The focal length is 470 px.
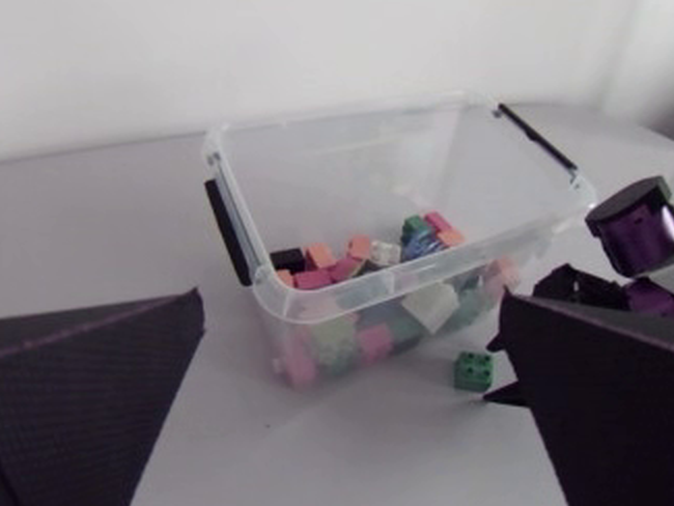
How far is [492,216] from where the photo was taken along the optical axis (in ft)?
1.541

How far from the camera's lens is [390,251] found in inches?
19.20

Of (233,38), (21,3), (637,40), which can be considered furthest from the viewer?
(637,40)

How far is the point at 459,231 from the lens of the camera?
1.700 feet

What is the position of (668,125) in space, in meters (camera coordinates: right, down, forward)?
(0.987, -0.341, 1.105)

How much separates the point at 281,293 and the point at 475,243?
128 mm

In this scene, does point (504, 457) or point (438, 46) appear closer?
point (504, 457)

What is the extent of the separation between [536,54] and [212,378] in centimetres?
75.6

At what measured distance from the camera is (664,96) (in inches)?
39.08

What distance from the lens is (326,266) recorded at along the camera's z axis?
18.12 inches

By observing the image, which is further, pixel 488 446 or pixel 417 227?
pixel 417 227

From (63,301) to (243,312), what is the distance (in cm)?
19.2

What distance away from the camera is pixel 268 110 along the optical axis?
66.7 cm

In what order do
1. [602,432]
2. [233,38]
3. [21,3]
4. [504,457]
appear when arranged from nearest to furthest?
[602,432]
[504,457]
[21,3]
[233,38]

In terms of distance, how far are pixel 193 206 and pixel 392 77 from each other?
1.226 ft

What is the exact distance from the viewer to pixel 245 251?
0.286m

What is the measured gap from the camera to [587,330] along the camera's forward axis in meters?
0.072

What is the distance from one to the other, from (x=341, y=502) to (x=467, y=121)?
371mm

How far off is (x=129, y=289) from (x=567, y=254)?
1.691 feet

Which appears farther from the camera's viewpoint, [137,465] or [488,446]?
[488,446]

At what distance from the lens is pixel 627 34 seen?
78.4 cm

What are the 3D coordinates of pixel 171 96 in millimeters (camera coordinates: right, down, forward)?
(-232, -211, 596)

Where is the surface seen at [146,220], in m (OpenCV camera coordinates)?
(-0.223, -0.032, 0.518)
